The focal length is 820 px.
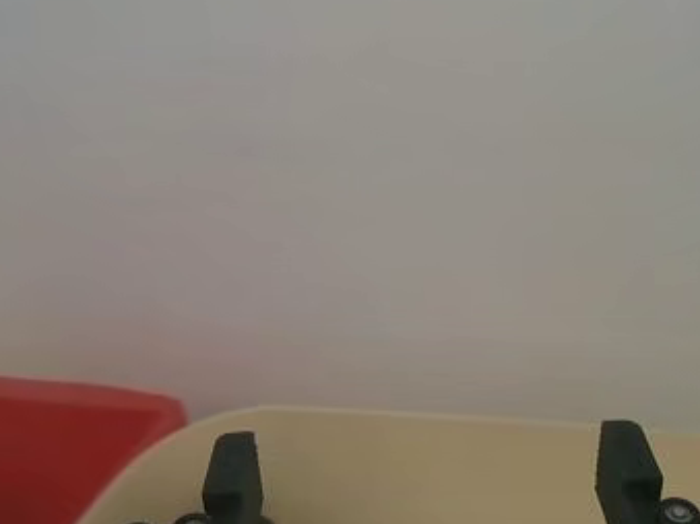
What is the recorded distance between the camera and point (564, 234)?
363 mm

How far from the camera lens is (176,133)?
0.40 meters

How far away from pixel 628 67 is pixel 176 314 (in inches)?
10.65

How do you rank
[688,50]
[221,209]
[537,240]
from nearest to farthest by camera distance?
1. [688,50]
2. [537,240]
3. [221,209]

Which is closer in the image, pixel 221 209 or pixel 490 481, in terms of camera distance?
pixel 490 481

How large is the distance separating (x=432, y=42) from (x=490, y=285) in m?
0.12

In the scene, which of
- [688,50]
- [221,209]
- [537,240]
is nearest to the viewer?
[688,50]

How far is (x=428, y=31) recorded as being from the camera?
342mm

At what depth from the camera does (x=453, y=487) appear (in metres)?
0.33

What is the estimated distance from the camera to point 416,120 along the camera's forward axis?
0.36 m

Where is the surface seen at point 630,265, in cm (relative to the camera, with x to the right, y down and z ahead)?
(12.6, 0.1, 36.0)

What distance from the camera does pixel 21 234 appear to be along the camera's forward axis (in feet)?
1.53

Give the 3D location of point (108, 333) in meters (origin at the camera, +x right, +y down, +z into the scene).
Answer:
(-0.140, 0.041, 0.480)

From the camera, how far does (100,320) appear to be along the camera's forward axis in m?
0.48

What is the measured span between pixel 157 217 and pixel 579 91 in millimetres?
223

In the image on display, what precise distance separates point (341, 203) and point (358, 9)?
92 mm

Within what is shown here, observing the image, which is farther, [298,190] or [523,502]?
[298,190]

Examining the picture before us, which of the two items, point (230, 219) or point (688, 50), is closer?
point (688, 50)

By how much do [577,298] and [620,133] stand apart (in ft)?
0.27

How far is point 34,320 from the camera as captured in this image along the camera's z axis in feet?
1.62

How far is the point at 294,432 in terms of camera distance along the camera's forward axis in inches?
13.55

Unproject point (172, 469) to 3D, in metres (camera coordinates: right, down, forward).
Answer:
(-0.072, 0.085, 0.335)
